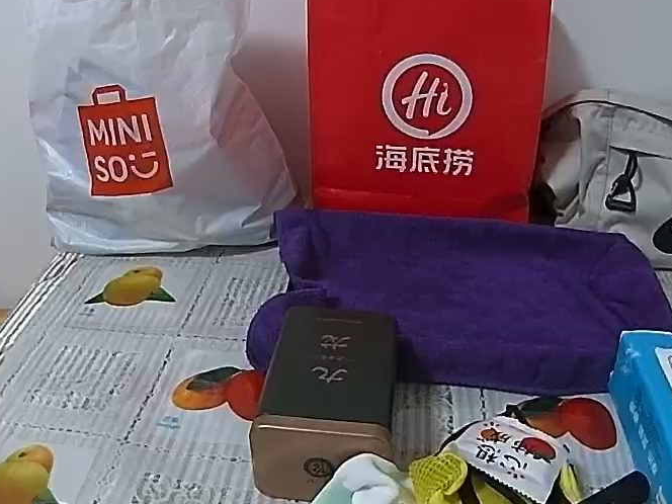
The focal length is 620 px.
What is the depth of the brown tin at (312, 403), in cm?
35.6
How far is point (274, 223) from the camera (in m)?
0.607
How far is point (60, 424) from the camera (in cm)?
41.3
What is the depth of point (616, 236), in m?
0.600
